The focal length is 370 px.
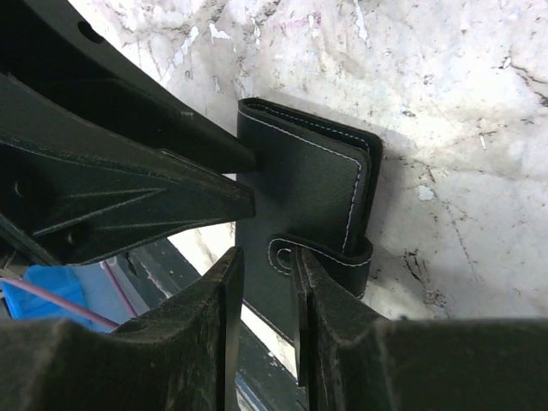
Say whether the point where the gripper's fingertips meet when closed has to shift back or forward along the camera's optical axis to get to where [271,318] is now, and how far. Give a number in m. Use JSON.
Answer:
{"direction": "forward", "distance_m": 0.037}

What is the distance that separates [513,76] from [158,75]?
21.2 centimetres

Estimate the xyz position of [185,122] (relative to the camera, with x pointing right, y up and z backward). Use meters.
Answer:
(-0.035, 0.033, -0.148)

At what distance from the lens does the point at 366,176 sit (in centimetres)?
12.7

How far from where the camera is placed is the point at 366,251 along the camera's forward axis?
0.142 metres

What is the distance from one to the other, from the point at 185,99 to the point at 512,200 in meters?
0.186

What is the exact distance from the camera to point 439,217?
0.124 meters

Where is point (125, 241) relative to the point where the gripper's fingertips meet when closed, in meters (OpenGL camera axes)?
(-0.058, 0.005, -0.002)

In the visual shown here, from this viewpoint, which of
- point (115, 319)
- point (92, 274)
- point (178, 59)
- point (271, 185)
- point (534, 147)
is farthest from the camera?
point (92, 274)

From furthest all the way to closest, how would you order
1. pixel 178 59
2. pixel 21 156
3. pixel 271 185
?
pixel 178 59 → pixel 271 185 → pixel 21 156

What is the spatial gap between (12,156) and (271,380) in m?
0.205

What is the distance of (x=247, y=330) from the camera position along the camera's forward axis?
260mm

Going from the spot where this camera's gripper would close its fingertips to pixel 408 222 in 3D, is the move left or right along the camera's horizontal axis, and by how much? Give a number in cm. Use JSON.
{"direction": "right", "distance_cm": 5.1}

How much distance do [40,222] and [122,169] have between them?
0.039 meters

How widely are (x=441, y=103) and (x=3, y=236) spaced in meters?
0.153

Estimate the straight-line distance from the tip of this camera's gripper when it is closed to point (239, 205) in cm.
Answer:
2.2

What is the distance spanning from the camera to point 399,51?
11.8cm

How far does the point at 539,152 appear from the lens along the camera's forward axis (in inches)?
3.80

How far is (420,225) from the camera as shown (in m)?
0.130

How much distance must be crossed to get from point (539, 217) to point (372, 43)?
0.075m

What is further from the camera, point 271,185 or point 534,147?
point 271,185

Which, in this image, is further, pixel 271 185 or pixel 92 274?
pixel 92 274

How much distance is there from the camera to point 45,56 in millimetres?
128

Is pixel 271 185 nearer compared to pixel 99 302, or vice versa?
pixel 271 185

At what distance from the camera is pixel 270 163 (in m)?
0.160

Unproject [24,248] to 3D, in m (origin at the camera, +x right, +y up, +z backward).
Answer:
(-0.092, -0.016, -0.138)

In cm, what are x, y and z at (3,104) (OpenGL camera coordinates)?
(-7.2, 2.7, -10.1)
